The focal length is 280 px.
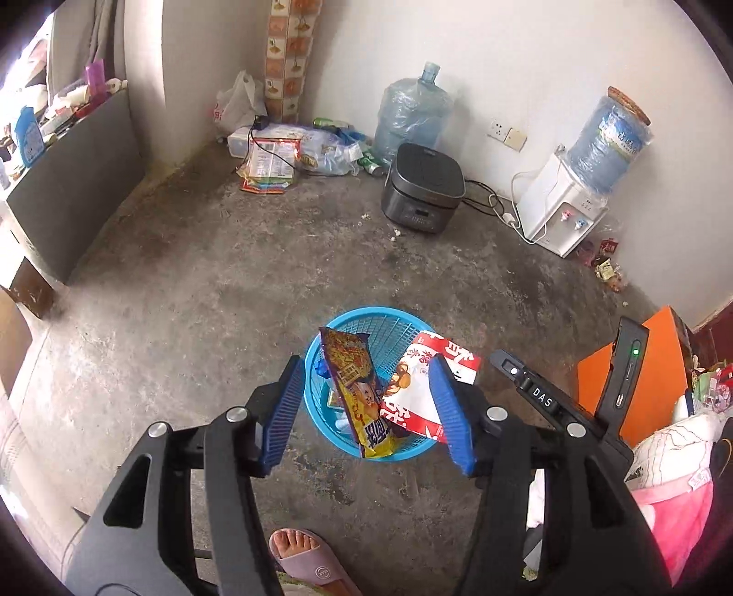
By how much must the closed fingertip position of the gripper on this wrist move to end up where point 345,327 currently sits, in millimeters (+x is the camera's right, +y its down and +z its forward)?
(-38, 25, 333)

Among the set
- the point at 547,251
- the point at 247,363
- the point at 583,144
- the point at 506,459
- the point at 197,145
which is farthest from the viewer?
the point at 547,251

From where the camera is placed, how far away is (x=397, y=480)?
511mm

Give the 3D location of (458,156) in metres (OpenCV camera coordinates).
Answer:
(0.418, -0.626, 1.159)

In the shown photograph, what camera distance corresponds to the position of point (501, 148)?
3.452 ft

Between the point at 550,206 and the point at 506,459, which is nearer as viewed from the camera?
the point at 506,459

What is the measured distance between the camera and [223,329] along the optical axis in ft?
1.981

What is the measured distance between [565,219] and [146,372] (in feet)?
4.974

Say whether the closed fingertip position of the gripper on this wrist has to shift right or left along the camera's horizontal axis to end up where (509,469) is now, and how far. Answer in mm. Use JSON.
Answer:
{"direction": "right", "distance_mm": 38}

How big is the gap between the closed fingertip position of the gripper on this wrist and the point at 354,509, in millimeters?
537

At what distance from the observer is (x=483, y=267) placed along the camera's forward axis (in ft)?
2.985

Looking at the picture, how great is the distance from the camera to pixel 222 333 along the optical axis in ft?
1.966

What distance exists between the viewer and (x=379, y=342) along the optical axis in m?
0.543

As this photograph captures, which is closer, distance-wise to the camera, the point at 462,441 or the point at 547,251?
the point at 462,441

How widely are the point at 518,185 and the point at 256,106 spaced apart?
124.9 cm

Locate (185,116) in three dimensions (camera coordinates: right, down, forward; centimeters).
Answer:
(-70.0, -66.5, 75.0)

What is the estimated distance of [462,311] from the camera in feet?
2.594

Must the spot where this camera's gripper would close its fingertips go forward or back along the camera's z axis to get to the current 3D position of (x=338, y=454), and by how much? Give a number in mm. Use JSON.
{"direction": "forward", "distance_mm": 389}

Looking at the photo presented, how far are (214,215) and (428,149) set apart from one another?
744 mm

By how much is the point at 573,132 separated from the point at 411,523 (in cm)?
150.0

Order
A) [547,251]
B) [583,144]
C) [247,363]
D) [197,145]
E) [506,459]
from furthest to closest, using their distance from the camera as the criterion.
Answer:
[547,251], [197,145], [583,144], [247,363], [506,459]

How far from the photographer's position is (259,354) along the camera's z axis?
0.596 meters

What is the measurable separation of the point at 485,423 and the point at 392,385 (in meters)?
0.360

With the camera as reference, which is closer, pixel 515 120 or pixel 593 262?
pixel 515 120

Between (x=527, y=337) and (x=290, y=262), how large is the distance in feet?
2.500

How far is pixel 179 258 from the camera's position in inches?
26.35

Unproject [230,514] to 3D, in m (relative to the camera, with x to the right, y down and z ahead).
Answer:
(-0.032, 0.051, 0.043)
